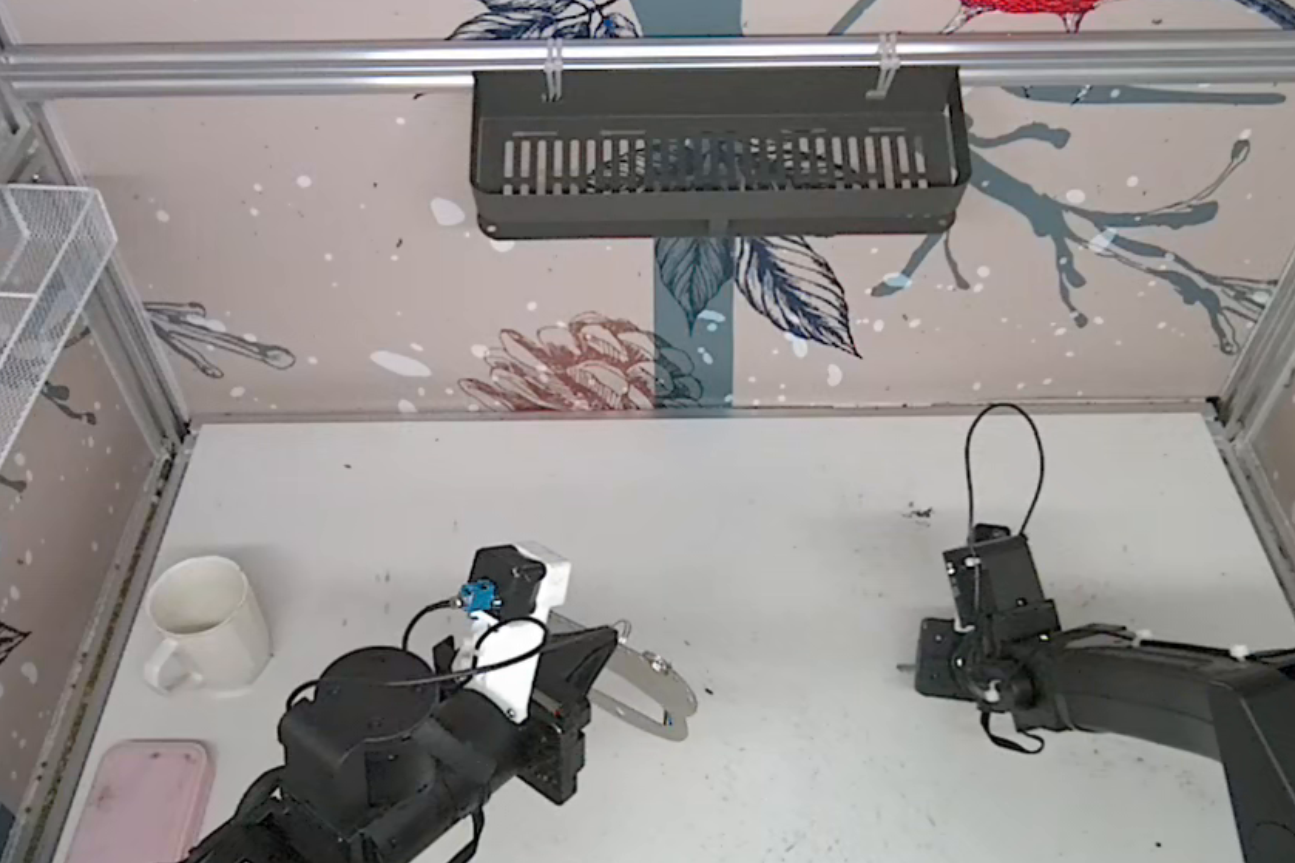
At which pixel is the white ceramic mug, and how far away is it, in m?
(209, 622), 0.958 m
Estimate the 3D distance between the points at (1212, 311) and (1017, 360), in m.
0.202
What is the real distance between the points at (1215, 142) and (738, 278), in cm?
46.3
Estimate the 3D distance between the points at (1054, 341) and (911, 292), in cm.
18.0
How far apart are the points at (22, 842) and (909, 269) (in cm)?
100.4
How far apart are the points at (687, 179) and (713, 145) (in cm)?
4.0
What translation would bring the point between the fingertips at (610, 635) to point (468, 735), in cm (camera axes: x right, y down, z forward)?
-7.3, 4.3, -10.0
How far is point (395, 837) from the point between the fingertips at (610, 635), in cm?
19.4
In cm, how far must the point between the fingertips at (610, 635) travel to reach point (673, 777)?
30.6
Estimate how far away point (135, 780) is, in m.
0.947
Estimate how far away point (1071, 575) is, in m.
1.098
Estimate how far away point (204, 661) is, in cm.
98.2
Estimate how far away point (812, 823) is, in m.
0.937
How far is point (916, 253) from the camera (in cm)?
115.2
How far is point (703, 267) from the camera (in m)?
1.168
